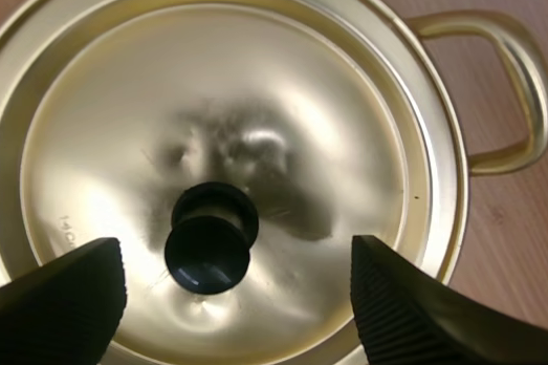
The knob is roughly 2.3 cm across.
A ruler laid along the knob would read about 3.6 cm.
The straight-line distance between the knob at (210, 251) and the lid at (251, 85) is 5.5 cm.
